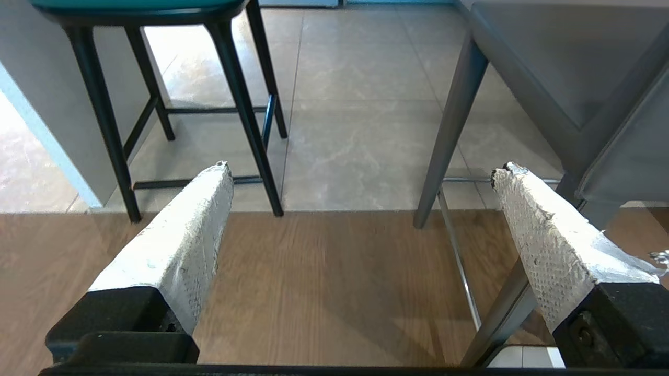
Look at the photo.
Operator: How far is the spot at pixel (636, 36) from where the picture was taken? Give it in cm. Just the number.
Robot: 44.8
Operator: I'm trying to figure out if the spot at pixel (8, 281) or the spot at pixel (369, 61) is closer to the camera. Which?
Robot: spot at pixel (8, 281)
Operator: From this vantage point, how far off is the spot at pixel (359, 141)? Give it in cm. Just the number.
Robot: 119.0
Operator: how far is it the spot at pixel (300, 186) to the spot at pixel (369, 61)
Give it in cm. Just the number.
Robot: 88.8
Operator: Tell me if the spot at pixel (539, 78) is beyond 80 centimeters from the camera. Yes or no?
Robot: No
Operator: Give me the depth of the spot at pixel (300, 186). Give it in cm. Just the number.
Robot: 103.7
